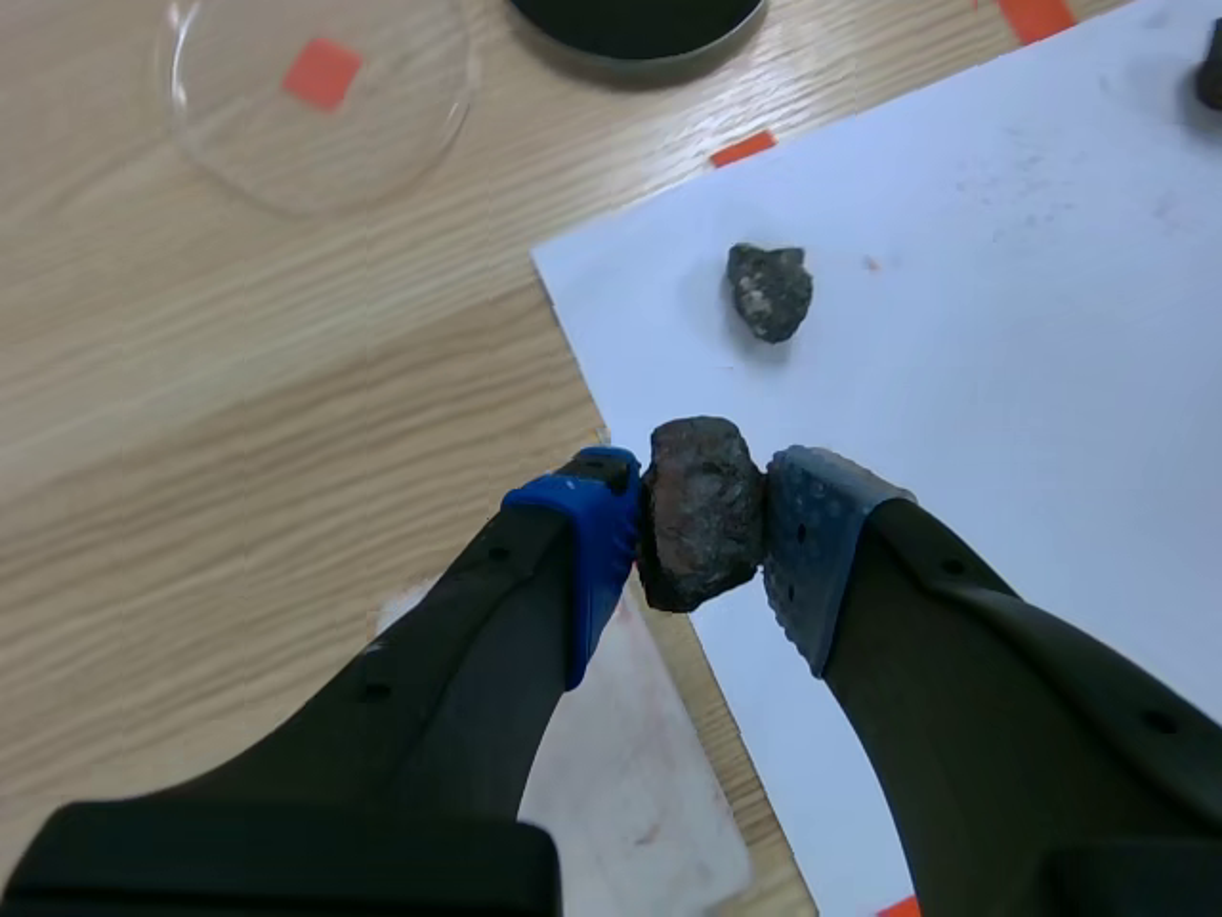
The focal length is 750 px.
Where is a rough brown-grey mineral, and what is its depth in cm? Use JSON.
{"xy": [701, 520], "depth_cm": 12.7}
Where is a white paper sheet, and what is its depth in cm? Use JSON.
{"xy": [1007, 348], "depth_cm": 20.9}
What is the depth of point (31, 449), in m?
0.204
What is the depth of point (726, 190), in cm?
21.5
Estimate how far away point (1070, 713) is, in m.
0.073
